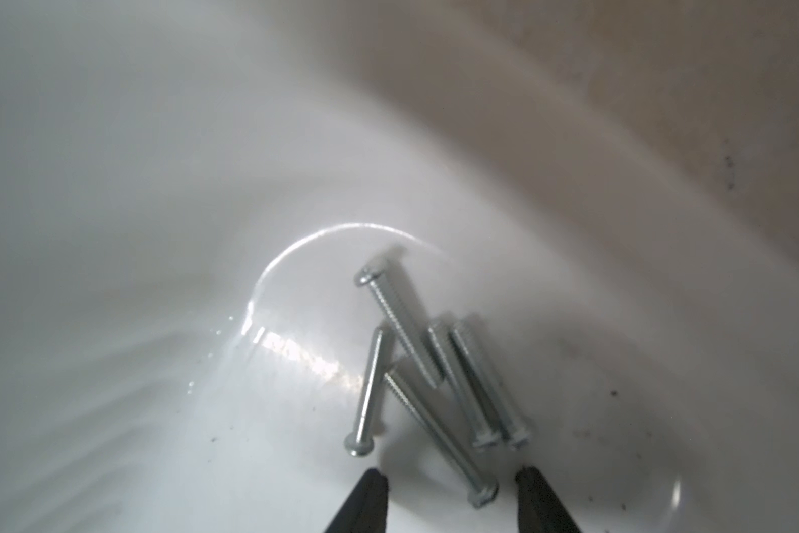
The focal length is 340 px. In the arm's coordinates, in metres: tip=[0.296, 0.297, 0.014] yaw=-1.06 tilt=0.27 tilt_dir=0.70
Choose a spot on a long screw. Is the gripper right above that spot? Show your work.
Long screw: at (485, 432)
Going straight down, the gripper lands at: (433, 487)
Gap right in the picture ≈ 0.014 m
Gap up in the picture ≈ 0.019 m
Picture right, in the arm's axes = (cos(yaw), sin(yaw)) = (cos(-1.06), sin(-1.06)) = (0.489, -0.872)
Picture up, in the arm's axes = (-sin(yaw), cos(yaw)) = (0.872, 0.489)
Move = gap right · picture right + gap up · picture up = 0.014 · (0.489, -0.872) + 0.019 · (0.872, 0.489) = (0.023, -0.003) m
Target = tip + move = (0.296, 0.297) + (0.023, -0.003) = (0.319, 0.294) m
Length of the move = √(0.023² + (-0.003)²) = 0.023 m
Lined up (within 0.02 m)? 0.023 ≥ 0.02, so no
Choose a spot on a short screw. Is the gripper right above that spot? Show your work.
Short screw: at (357, 443)
Going straight down, the gripper lands at: (433, 487)
Gap right in the picture ≈ -0.021 m
Gap up in the picture ≈ 0.014 m
Picture right, in the arm's axes = (cos(yaw), sin(yaw)) = (cos(-1.06), sin(-1.06)) = (0.489, -0.872)
Picture up, in the arm's axes = (-sin(yaw), cos(yaw)) = (0.872, 0.489)
Move = gap right · picture right + gap up · picture up = -0.021 · (0.489, -0.872) + 0.014 · (0.872, 0.489) = (0.002, 0.025) m
Target = tip + move = (0.296, 0.297) + (0.002, 0.025) = (0.298, 0.322) m
Length of the move = √(0.002² + 0.025²) = 0.025 m
Lined up (within 0.02 m)? 0.025 ≥ 0.02, so no
